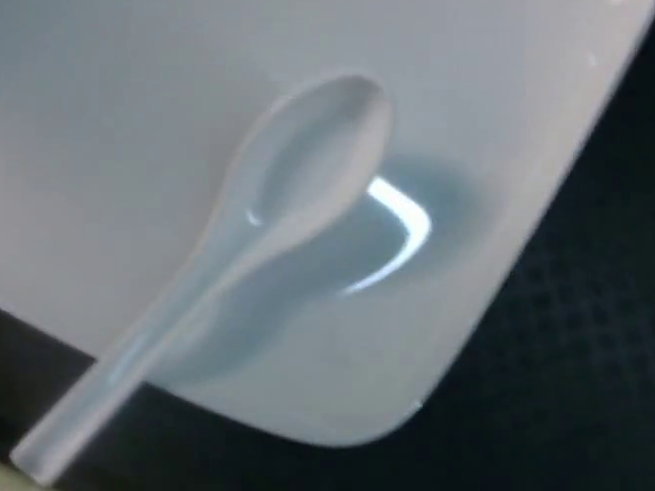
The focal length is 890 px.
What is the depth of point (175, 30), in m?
0.308
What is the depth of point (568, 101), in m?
0.316
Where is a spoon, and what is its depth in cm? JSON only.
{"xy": [308, 155], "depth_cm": 31.4}
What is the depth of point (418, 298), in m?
0.321
